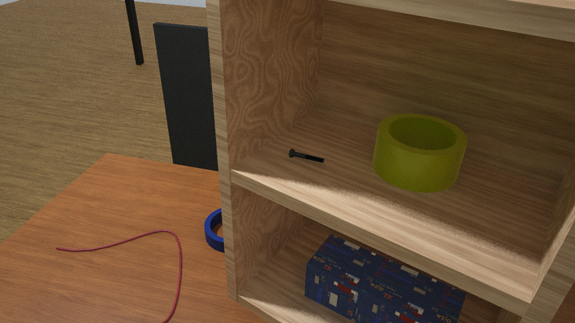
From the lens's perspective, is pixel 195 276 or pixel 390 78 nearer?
pixel 390 78

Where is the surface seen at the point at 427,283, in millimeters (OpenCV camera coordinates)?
(183, 160, 549)

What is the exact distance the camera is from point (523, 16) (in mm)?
255

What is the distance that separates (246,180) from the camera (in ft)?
1.567

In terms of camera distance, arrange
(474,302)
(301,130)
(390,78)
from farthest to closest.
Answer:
(474,302), (301,130), (390,78)

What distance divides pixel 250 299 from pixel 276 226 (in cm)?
11.4

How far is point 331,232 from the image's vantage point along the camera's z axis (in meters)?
0.720

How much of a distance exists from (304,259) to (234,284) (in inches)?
5.03

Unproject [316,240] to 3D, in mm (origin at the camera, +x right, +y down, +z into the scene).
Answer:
(50, 134, 708)

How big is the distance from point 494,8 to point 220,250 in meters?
0.558

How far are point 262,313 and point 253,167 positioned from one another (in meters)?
0.230

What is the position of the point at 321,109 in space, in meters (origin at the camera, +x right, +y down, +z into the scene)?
(0.050, -0.077, 0.617)

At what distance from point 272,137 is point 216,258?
0.261 m

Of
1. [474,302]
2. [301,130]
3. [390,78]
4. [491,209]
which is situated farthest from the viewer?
[474,302]

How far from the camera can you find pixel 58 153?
7.485ft

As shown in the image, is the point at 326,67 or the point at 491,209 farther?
the point at 326,67

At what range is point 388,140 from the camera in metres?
0.457

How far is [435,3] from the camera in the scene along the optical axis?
280 mm

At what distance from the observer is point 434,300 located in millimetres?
526

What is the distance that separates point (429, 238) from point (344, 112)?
0.250 m

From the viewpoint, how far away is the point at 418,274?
56.2cm

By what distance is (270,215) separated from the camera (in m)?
0.613
